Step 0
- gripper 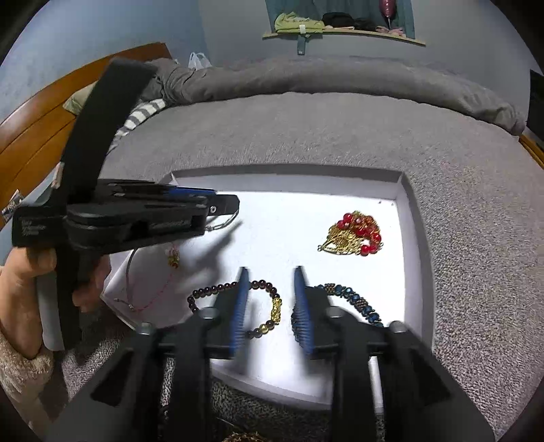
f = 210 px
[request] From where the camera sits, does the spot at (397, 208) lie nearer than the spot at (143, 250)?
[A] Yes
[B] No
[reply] [A]
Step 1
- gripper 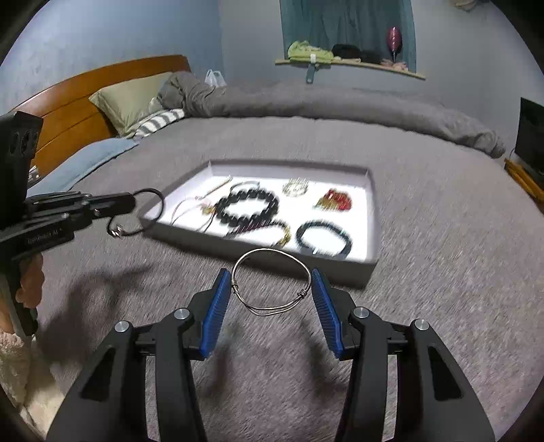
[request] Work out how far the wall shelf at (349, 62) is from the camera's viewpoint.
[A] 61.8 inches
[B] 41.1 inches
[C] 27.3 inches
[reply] [A]
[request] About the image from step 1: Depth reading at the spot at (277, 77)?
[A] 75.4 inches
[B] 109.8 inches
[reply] [A]
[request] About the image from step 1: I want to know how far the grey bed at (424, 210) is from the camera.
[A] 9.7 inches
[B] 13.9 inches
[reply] [A]
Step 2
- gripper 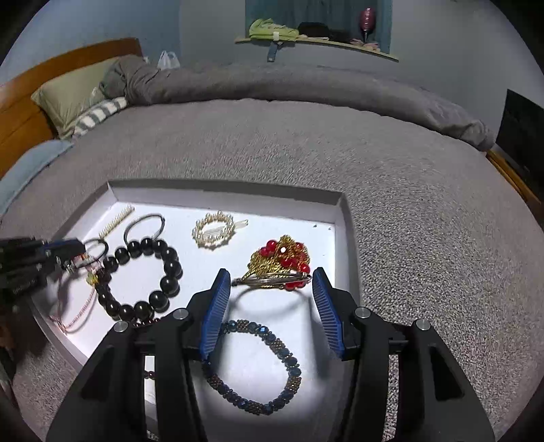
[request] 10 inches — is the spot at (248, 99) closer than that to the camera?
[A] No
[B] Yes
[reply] [A]
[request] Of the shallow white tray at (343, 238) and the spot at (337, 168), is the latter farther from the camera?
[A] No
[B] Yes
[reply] [B]
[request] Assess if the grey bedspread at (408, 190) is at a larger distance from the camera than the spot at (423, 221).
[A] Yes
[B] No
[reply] [A]
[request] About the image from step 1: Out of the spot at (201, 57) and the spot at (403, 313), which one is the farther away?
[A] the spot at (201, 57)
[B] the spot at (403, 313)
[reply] [A]
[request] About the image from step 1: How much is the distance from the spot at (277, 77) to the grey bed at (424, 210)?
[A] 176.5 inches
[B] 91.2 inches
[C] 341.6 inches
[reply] [B]
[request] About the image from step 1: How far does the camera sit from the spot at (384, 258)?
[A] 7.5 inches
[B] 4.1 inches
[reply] [A]
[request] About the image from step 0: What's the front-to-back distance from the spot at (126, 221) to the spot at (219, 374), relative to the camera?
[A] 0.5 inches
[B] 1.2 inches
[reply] [B]
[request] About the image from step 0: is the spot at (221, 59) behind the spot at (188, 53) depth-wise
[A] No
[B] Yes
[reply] [B]
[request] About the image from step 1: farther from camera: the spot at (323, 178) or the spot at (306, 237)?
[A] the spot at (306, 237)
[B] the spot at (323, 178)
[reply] [B]
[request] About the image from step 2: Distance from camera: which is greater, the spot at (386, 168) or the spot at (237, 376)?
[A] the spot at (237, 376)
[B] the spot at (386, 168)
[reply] [B]
